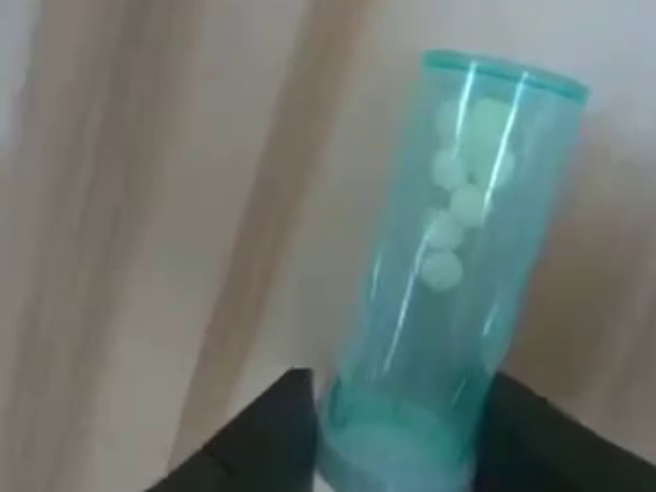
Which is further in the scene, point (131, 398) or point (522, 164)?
point (131, 398)

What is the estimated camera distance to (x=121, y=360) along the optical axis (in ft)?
0.39

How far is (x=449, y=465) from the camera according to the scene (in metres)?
0.09

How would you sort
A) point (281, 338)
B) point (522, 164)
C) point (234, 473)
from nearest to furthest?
point (234, 473)
point (522, 164)
point (281, 338)

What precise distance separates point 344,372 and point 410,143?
0.04 m

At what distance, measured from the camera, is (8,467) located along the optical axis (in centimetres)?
12.7

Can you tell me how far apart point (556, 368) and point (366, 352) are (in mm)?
34

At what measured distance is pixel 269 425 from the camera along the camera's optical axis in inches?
3.15

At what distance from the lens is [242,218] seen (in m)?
0.11

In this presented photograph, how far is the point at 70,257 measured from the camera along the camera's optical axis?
116mm

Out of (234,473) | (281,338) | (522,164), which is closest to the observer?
(234,473)

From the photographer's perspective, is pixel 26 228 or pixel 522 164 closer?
pixel 522 164

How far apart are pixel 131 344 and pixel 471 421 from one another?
6.2cm

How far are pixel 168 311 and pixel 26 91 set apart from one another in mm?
44

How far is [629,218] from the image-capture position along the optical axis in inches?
3.91

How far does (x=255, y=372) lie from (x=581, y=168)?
64 millimetres

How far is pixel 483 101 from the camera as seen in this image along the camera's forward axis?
88mm

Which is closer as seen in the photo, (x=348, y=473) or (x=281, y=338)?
(x=348, y=473)

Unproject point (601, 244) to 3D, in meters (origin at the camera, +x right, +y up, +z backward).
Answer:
(0.043, 0.000, -0.101)

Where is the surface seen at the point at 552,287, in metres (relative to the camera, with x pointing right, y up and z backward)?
(0.036, -0.007, -0.103)

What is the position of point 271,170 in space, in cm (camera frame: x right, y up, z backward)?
(-0.9, 1.2, -10.7)

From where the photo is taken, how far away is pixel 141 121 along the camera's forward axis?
0.356 ft

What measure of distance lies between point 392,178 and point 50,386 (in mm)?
76
